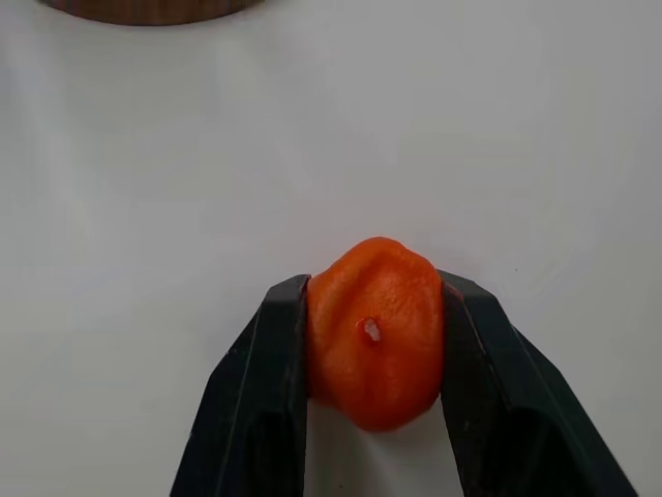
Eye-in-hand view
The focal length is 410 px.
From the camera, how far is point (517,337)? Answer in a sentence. Along the camera's viewing axis, point (517,337) is 6.6 centimeters out.
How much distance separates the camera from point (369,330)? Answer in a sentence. The z-distance from the camera to point (369,330) is 8.0 centimeters.
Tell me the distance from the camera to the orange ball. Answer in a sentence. Measured from the camera, the orange ball is 8.0 centimeters away.
